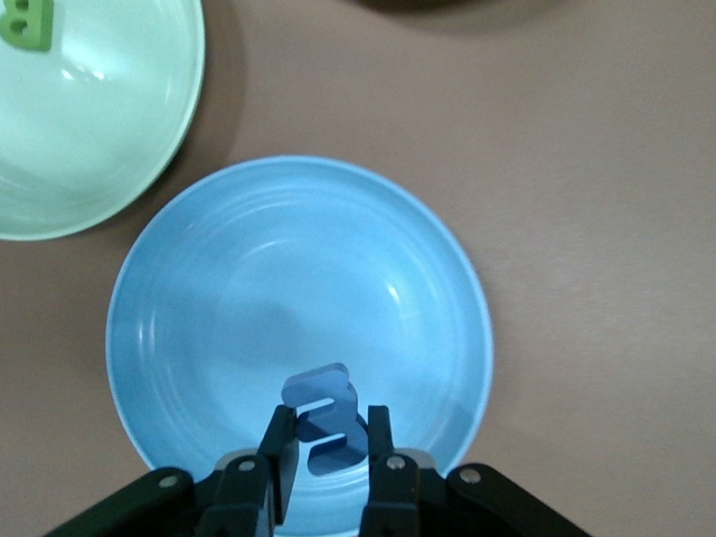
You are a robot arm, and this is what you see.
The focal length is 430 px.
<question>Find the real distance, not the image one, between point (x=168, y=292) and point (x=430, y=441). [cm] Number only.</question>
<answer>16.6</answer>
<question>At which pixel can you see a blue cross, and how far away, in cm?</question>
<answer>can't see any blue cross</answer>
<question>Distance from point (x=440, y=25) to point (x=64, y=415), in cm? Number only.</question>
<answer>31.9</answer>
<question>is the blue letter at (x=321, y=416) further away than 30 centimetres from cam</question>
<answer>nope</answer>
